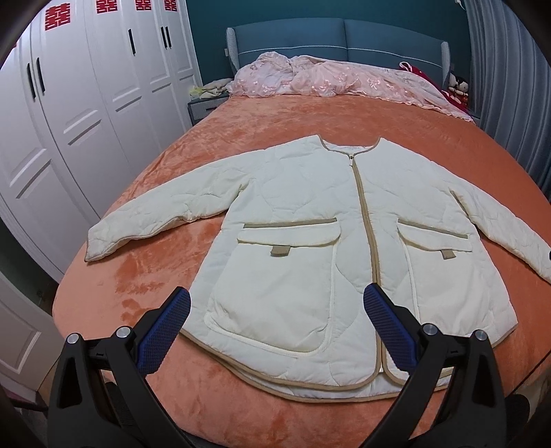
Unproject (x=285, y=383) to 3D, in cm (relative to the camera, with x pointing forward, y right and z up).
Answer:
(17.3, 1.0, -16.4)

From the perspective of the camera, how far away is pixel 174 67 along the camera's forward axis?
129.7cm

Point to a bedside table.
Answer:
[206, 103]

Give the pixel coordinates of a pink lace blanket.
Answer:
(338,79)

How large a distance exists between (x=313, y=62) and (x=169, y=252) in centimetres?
149.6

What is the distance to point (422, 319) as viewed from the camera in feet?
0.63

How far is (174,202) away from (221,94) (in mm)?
1523

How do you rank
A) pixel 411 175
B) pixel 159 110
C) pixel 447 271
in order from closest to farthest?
pixel 447 271
pixel 411 175
pixel 159 110

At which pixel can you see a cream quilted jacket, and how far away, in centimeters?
(310, 220), 34.3 centimeters

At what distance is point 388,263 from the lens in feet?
0.85

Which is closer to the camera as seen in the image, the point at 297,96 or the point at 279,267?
the point at 279,267

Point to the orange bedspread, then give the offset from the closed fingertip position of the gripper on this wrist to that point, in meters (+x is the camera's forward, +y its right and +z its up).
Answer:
[275, 114], offset (0.728, 0.001, 0.522)

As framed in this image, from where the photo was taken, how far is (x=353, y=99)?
993 mm

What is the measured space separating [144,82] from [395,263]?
1706 mm

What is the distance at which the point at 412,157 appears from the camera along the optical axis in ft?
1.43

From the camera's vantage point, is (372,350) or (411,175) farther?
(411,175)

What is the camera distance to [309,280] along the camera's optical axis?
0.26 metres

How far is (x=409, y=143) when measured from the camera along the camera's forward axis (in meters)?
0.57

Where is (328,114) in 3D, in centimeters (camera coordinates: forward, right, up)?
(79.8, 22.5, 46.1)

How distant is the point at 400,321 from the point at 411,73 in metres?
1.66

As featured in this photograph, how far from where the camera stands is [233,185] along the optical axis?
43.1cm
